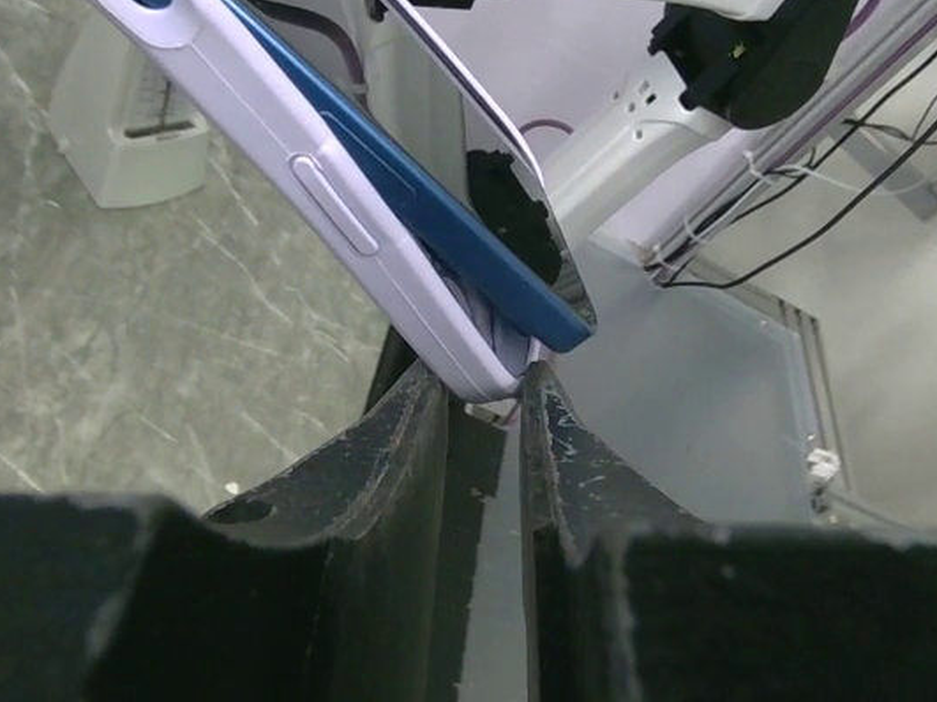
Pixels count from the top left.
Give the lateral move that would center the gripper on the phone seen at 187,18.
Just about 3.5 centimeters left.
